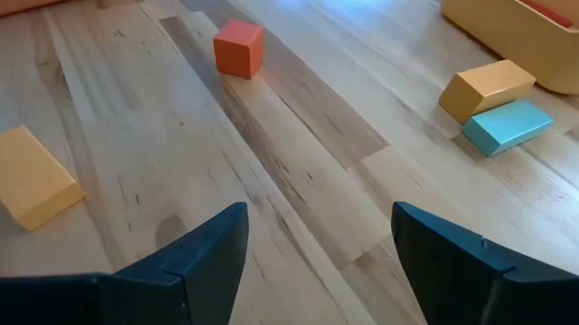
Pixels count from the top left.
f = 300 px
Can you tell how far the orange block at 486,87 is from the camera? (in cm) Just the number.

21.5

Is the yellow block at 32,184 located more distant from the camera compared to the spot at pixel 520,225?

No

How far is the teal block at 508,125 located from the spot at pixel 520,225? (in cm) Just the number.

7.4

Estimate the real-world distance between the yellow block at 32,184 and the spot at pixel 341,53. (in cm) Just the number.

24.5

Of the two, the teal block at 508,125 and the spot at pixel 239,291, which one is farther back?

teal block at 508,125

